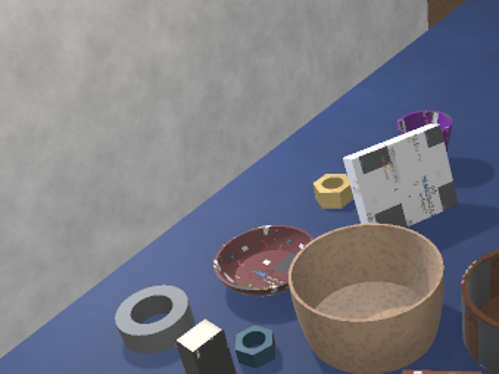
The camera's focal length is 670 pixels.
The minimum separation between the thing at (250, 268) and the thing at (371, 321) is 1.0 cm.
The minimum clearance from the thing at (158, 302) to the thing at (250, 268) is 2.8 cm.
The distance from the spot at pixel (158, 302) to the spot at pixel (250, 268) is 7.9 cm.
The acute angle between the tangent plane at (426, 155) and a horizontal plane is 72 deg.
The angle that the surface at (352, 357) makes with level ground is 82 deg.
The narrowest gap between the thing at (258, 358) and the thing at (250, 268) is 3.0 cm.
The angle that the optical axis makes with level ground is 30 deg.
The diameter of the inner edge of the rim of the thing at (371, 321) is 9.9 cm.
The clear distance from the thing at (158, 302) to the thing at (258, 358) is 4.5 cm.
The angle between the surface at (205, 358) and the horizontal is 90 deg.
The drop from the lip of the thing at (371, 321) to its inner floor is 5.0 cm.
